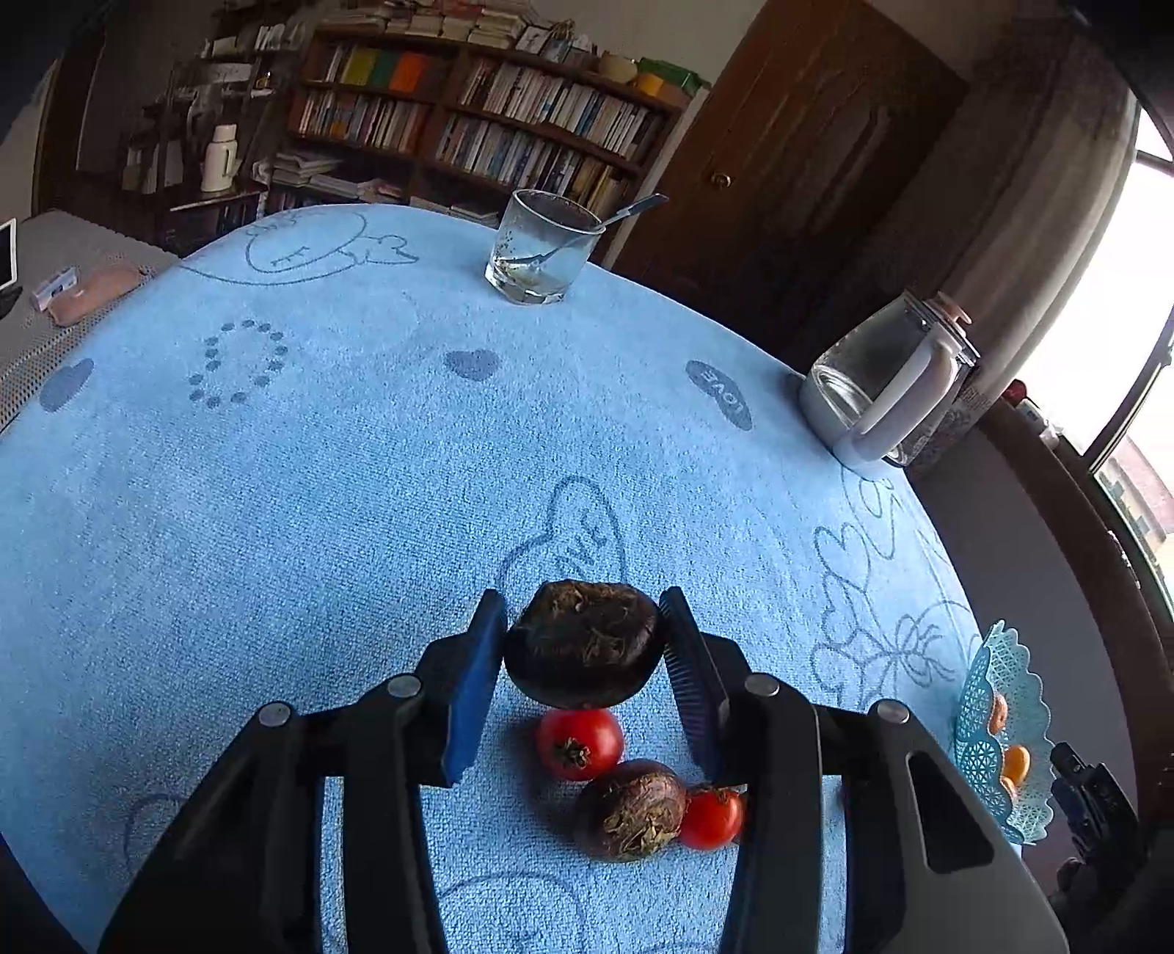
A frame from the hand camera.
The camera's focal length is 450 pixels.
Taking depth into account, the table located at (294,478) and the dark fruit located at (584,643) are 13.0 centimetres apart.
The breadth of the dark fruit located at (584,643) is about 3.8 centimetres.
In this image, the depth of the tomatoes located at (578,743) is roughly 12.0 centimetres.
